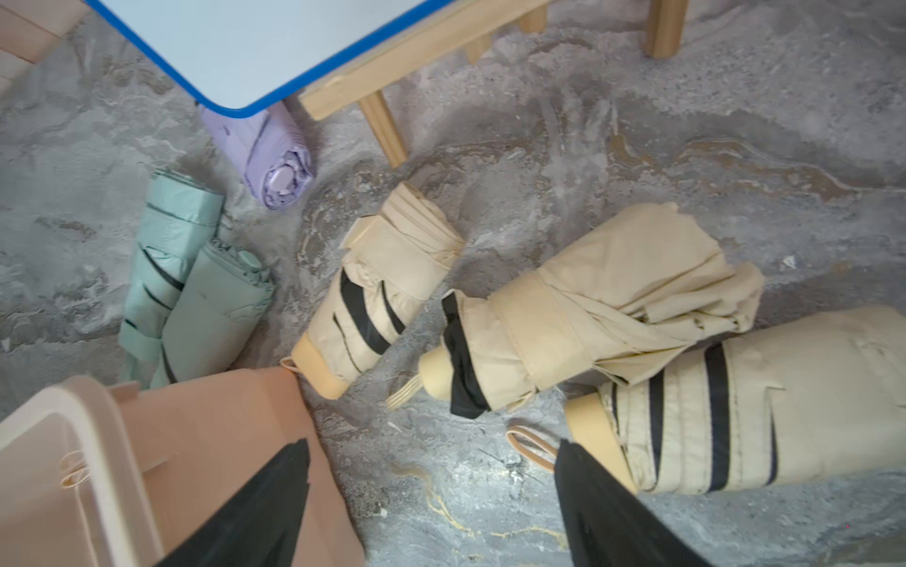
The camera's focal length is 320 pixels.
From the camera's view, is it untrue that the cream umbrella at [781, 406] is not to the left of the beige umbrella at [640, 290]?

no

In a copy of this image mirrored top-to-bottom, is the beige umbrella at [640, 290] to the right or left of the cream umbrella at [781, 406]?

left

